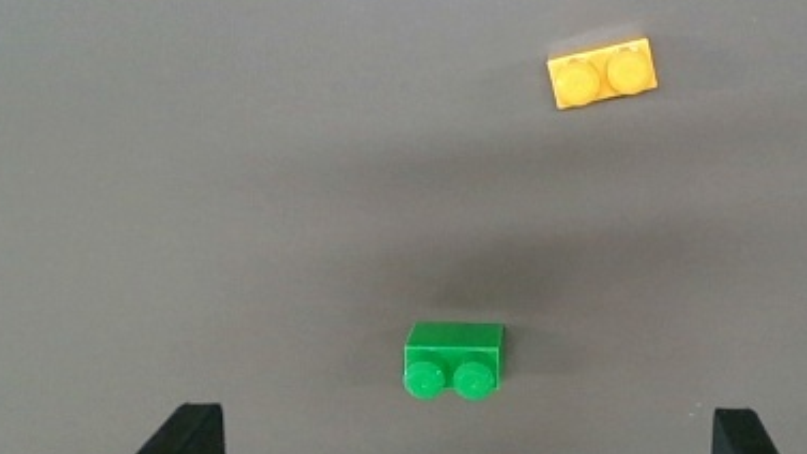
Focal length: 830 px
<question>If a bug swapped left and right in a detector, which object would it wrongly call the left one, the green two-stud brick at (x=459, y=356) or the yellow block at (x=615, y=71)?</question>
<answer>The yellow block</answer>
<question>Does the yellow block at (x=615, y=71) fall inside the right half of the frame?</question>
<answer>Yes</answer>
